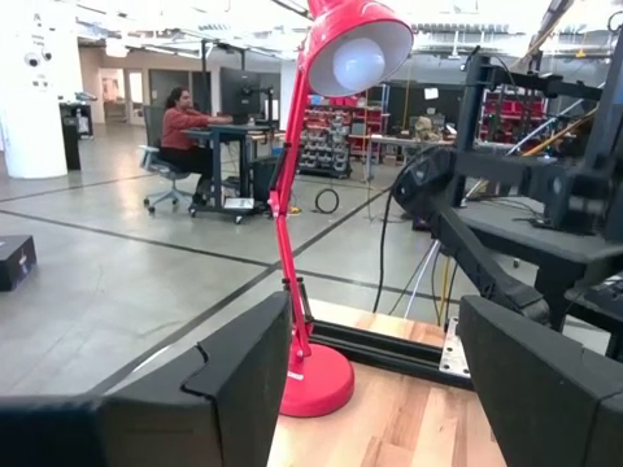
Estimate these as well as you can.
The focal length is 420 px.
camera range to the point at column 101, row 275	2.96 m
distance the point at column 303, row 247 to the point at column 133, row 187	2.79 m
which farther the point at column 133, row 187 or the point at column 265, row 257	the point at column 133, row 187
